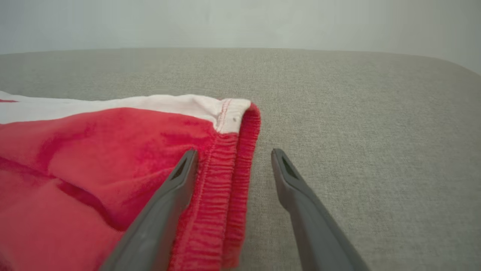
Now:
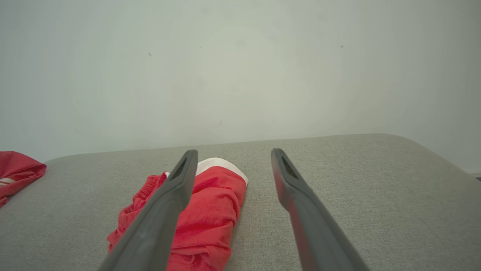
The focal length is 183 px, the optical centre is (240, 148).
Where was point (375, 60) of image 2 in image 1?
out of view
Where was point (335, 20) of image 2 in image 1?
out of view
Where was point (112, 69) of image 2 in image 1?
out of view
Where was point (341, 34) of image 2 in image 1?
out of view
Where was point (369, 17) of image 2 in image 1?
out of view
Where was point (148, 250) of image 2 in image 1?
on the gripper
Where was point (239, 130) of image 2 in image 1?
[233, 31]
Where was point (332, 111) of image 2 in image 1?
[374, 15]
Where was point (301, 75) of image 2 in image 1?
out of view
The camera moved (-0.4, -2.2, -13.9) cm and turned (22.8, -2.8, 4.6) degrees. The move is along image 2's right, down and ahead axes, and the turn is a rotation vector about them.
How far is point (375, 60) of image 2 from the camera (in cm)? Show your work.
Match in image 1: out of view, so can't triangulate
Depth ≈ 51.6 cm
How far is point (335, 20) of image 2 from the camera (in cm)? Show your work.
Match in image 1: out of view, so can't triangulate
Depth ≈ 48.8 cm
